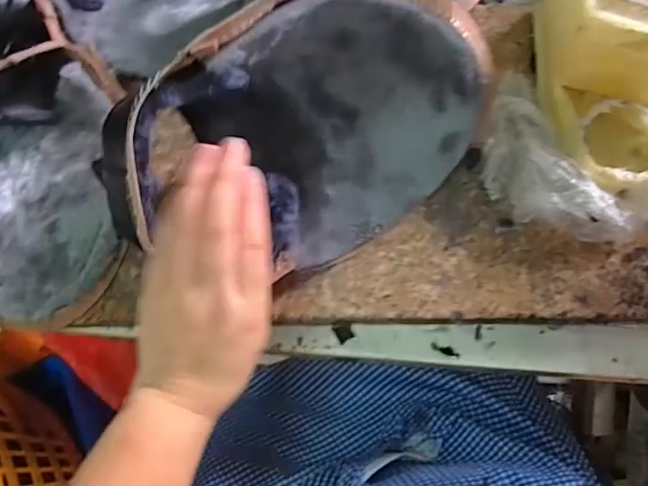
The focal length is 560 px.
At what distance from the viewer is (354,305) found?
0.401 meters

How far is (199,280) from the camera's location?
280 mm

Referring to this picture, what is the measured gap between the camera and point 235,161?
28.6cm

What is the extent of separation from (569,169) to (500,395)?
0.253 meters

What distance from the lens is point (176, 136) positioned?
1.537ft

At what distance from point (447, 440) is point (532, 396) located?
10.9 centimetres

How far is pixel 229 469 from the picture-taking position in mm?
534

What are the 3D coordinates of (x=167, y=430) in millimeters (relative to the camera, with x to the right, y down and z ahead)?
(-89, 103, 291)

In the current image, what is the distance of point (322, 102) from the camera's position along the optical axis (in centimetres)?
38.0

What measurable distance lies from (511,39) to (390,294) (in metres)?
0.266

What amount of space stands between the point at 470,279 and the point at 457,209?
5.4cm

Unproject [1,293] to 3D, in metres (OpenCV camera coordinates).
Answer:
(-0.279, 0.032, 0.421)

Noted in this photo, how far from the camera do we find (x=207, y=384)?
300mm

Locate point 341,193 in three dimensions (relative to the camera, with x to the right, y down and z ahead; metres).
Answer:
(0.013, -0.036, 0.404)

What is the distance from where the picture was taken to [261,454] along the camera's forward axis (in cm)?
54.0

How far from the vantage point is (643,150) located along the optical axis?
38.0 cm

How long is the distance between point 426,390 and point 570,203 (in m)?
0.264

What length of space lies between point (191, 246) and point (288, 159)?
0.468ft
